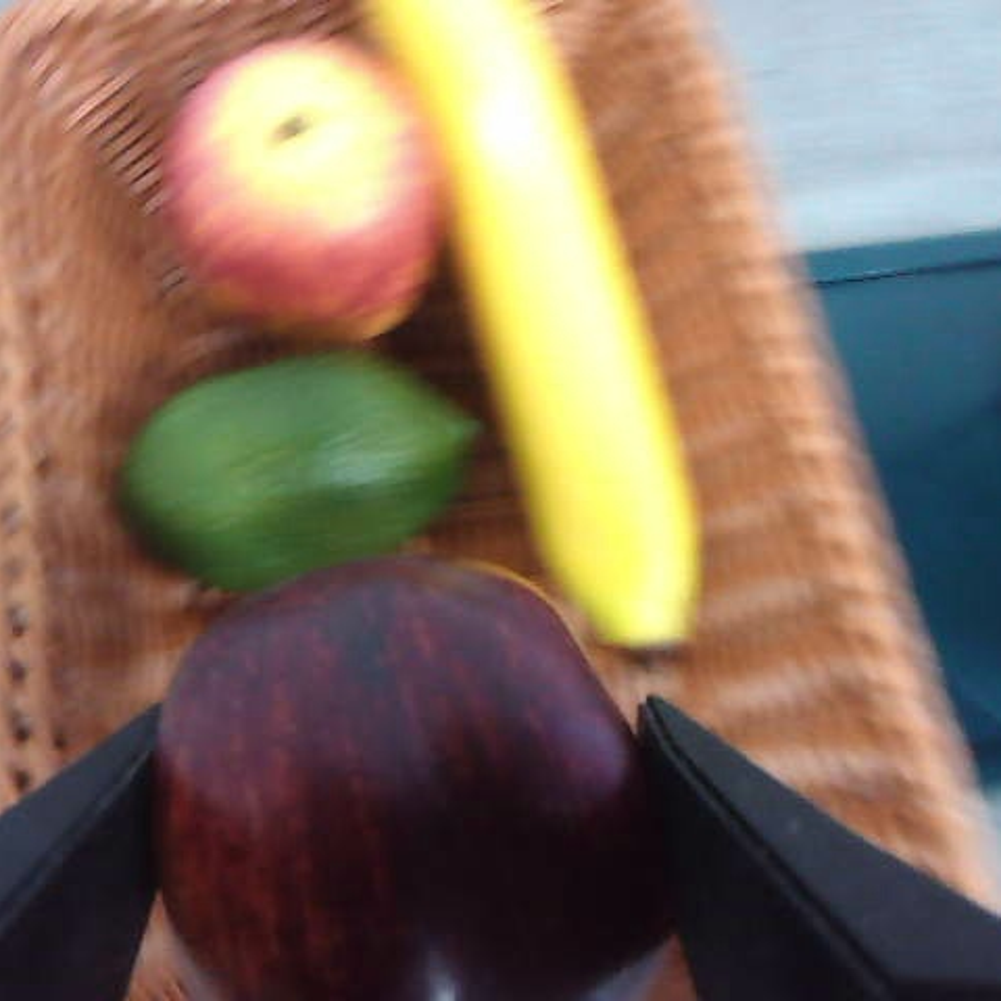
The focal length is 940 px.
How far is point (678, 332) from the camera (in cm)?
25.4
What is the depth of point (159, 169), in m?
0.278
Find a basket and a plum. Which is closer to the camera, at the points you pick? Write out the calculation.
Basket: at (42, 418), depth ≈ 22.3 cm
Plum: at (409, 785), depth ≈ 9.0 cm
Comparison: 9.0 < 22.3
Closer to the camera: plum
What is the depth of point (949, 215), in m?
0.316
